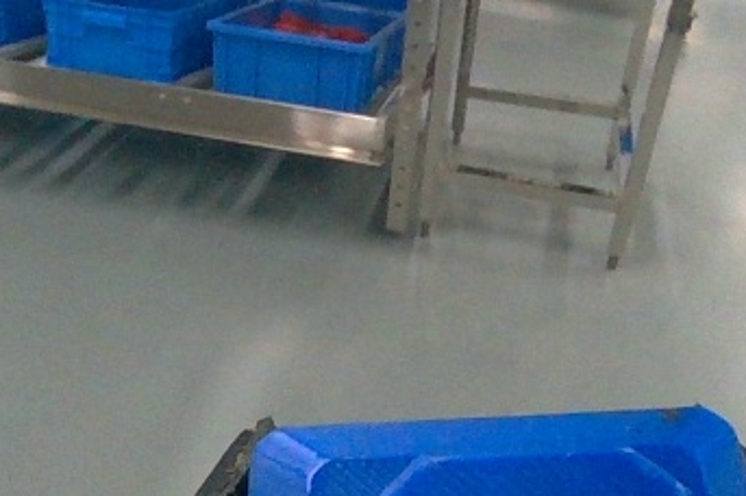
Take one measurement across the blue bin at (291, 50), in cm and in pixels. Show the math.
Real size ≈ 37.0 cm
Opposite edges: (214, 37), (385, 66)
Size in pixels = √((385 − 214)² + (66 − 37)²) = 173 px
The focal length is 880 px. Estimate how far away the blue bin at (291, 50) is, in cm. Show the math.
Depth = focal length × real size / size in pixels = 880 × 37.0 / 173 = 188.2 cm
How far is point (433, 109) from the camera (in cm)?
201.6
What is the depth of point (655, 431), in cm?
7.8
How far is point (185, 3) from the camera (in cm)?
228.1
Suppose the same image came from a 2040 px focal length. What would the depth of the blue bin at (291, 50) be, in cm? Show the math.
Depth = focal length × real size / size in pixels = 2040 × 37.0 / 173 = 436.3 cm
